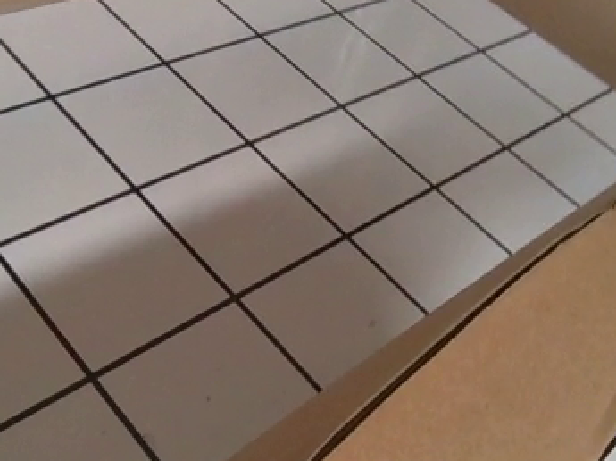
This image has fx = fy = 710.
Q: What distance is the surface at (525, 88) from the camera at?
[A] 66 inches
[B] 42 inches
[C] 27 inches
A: C
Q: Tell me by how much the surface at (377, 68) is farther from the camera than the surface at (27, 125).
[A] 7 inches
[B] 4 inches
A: A
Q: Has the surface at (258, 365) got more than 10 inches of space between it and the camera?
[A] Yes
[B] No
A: A
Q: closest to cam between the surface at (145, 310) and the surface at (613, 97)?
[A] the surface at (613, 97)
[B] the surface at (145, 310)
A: B
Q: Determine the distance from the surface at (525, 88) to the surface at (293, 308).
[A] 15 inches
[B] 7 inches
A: A
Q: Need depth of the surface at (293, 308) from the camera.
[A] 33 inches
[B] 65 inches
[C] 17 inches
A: C
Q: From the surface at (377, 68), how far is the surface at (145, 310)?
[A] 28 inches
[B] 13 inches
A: B
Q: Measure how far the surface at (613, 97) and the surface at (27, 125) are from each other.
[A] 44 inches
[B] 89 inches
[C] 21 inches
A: C
